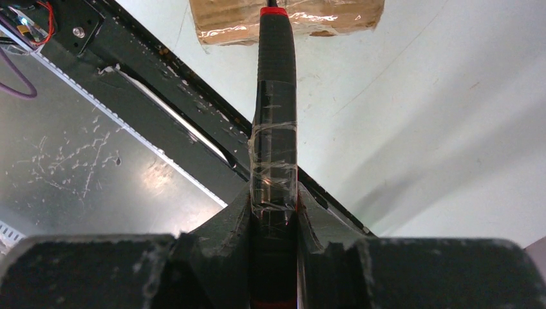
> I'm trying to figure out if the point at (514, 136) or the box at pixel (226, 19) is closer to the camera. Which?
The box at pixel (226, 19)
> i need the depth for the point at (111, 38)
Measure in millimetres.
393 mm
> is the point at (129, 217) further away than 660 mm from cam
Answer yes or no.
No
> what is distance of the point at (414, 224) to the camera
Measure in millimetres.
495 mm
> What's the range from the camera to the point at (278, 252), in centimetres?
10.1 cm
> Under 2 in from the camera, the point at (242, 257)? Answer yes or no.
No
